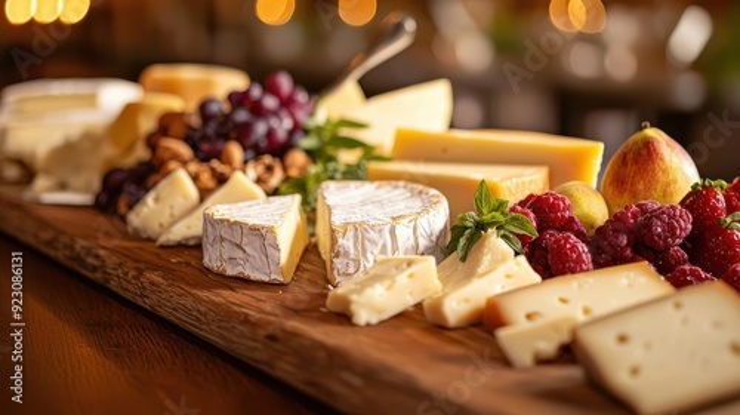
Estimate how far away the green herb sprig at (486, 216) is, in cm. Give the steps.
Opposite edges: (508, 201), (459, 259)
True size: about 4.2 cm
Size in pixels = sqrt((508 - 459)^2 + (259 - 201)^2) = 76 px
Focal length: about 1280 px
Distance from the camera = focal length * true size / size in pixels = 1280 * 4.2 / 76 = 70.7 cm
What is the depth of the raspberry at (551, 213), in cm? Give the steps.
Opposite edges: (528, 207), (571, 207)
True size: about 2.4 cm
Size in pixels = 571 - 528 = 43 px
Distance from the camera = focal length * true size / size in pixels = 1280 * 2.4 / 43 = 71.4 cm
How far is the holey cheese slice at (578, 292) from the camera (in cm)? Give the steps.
Opposite edges: (482, 316), (667, 281)
True size: about 9.0 cm
Size in pixels = sqrt((667 - 482)^2 + (316 - 281)^2) = 188 px
Distance from the camera = focal length * true size / size in pixels = 1280 * 9.0 / 188 = 61.3 cm
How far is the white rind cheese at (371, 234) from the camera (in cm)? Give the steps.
Opposite edges: (315, 232), (449, 232)
True size: about 7.7 cm
Size in pixels = 449 - 315 = 134 px
Distance from the camera = focal length * true size / size in pixels = 1280 * 7.7 / 134 = 73.6 cm
